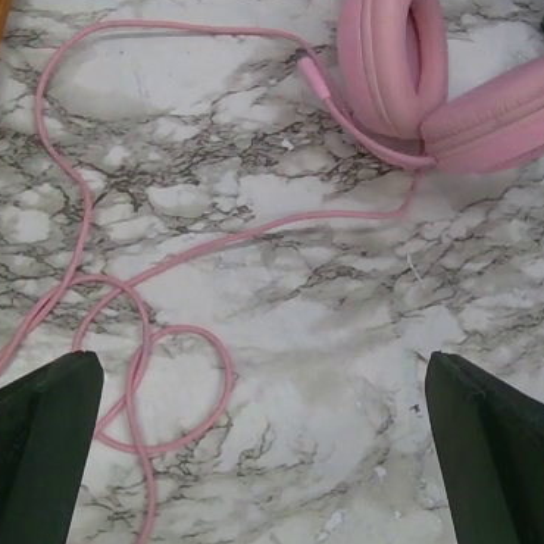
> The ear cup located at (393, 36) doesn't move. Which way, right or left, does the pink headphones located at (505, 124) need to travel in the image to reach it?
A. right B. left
B. left
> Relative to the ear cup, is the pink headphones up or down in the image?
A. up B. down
B. down
